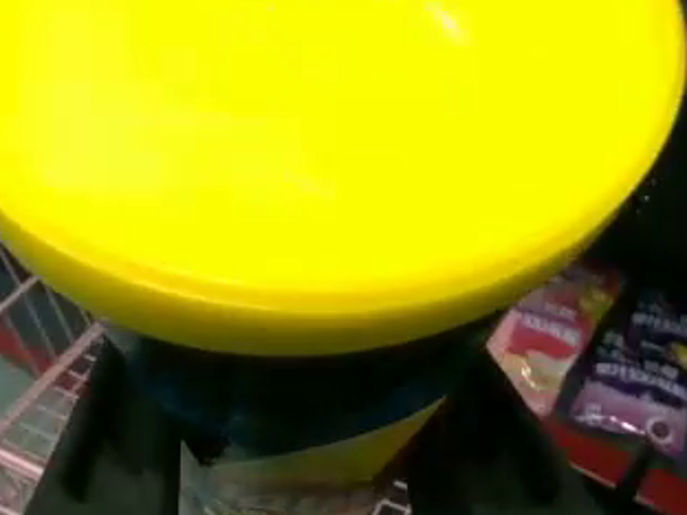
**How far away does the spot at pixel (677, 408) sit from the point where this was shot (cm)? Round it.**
80

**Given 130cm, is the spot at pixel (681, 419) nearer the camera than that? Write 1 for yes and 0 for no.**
1

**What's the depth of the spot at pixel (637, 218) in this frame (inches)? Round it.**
37

